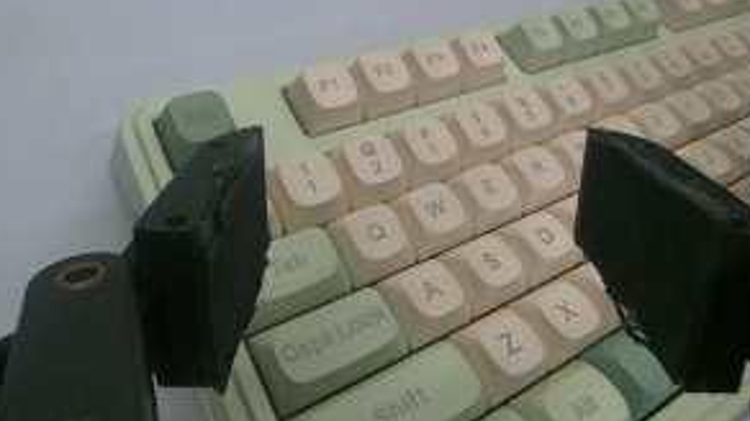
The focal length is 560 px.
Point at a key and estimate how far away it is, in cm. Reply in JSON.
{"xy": [332, 345], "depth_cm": 11.8}
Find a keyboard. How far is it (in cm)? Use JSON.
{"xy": [437, 350], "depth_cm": 12.4}
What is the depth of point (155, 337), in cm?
7.1
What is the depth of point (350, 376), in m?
0.118
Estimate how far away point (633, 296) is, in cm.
8.7
